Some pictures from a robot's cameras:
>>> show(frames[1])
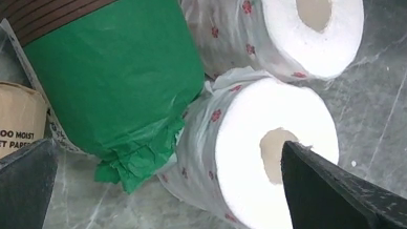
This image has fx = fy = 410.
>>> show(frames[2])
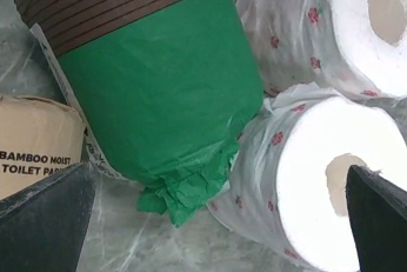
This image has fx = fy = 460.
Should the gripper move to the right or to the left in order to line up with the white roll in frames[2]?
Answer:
Right
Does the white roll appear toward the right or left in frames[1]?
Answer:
Right
